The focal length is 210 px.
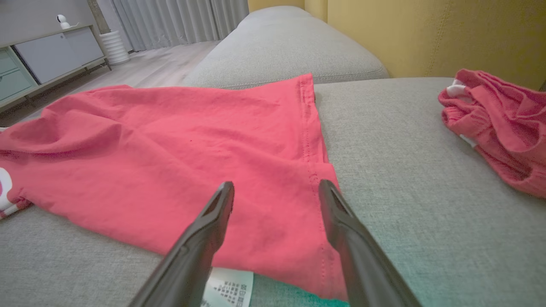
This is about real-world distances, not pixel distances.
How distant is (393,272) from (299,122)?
0.165 m

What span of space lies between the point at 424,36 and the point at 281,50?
1.092ft

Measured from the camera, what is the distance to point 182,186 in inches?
6.32

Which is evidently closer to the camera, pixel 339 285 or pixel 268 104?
pixel 339 285

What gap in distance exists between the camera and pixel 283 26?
0.910 metres

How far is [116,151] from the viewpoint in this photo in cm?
20.4

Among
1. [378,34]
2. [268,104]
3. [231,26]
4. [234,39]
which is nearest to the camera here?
[268,104]

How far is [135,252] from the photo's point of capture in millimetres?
134

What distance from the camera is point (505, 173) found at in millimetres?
142

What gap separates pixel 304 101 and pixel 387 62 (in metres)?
0.456

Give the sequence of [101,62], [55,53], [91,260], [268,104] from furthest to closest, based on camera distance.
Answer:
1. [101,62]
2. [55,53]
3. [268,104]
4. [91,260]

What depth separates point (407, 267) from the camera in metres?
0.111

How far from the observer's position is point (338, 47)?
57.5cm

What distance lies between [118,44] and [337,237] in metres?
3.545

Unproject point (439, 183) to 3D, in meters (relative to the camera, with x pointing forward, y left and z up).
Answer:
(0.149, -0.119, -0.010)

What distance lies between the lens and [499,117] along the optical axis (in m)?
0.147

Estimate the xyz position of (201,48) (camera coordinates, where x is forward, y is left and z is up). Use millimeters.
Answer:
(2775, 968, 1633)

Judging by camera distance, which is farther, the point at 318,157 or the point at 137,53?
the point at 137,53

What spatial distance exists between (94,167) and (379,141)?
0.869 ft

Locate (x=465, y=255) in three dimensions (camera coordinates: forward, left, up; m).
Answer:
(0.112, -0.107, -0.047)

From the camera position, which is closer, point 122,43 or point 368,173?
point 368,173

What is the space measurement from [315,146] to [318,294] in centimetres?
11.3

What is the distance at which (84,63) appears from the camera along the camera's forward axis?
2063 mm
